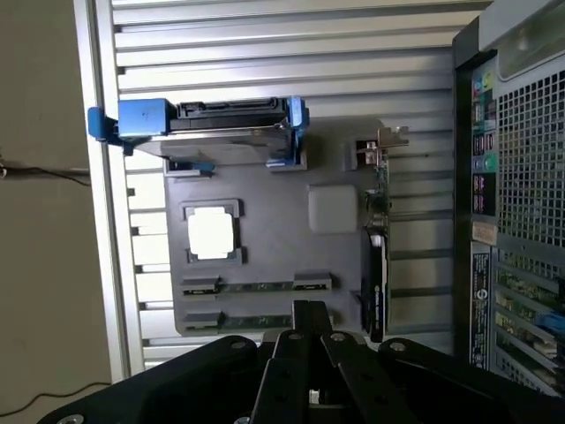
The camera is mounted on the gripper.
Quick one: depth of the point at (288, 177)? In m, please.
0.341 metres.
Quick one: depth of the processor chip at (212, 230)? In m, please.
0.332 metres.
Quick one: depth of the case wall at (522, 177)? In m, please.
0.260 metres.
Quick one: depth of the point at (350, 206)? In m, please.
0.203 metres.
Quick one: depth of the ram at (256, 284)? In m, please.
0.347 metres.
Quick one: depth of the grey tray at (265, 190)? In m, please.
0.343 metres.
